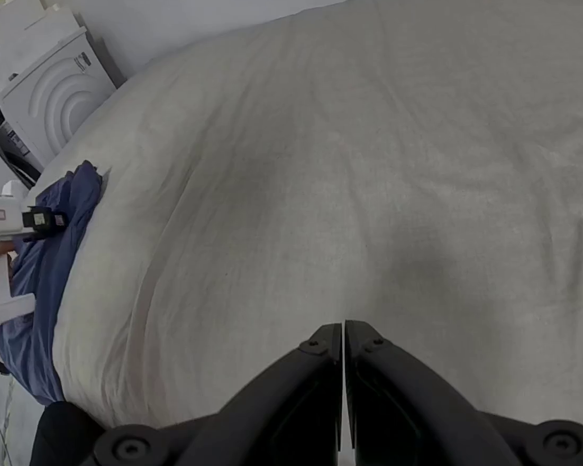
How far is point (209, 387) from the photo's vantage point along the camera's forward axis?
0.768 feet

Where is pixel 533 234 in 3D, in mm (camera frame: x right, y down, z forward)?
(196, 8, 193)

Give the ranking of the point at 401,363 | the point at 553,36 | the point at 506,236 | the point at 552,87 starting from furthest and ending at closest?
the point at 553,36
the point at 552,87
the point at 506,236
the point at 401,363

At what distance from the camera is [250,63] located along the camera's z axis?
606mm

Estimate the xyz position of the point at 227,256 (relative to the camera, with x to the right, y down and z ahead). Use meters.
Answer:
(-0.065, 0.025, 0.303)

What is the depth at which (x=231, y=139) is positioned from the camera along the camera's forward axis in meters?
0.425

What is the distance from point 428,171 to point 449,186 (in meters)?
0.029

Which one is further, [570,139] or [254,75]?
[254,75]

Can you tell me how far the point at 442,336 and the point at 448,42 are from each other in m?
0.485

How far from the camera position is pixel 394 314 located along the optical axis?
21.1 cm

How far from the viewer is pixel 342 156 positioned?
1.062ft

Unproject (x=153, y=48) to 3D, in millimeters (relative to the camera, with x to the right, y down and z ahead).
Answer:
(-682, -808, 1138)

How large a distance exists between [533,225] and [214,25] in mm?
1293

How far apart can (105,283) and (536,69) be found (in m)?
0.671

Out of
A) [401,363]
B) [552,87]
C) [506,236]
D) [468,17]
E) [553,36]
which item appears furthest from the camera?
[468,17]

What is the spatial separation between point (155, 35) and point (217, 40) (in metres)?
0.439

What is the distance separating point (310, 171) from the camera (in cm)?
32.8

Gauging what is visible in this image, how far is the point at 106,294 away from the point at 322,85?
1.404ft

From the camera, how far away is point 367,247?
0.823ft

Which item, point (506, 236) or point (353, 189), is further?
point (353, 189)

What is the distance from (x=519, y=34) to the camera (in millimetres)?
348

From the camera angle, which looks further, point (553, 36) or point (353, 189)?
point (553, 36)

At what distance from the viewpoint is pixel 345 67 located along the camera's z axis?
1.458ft
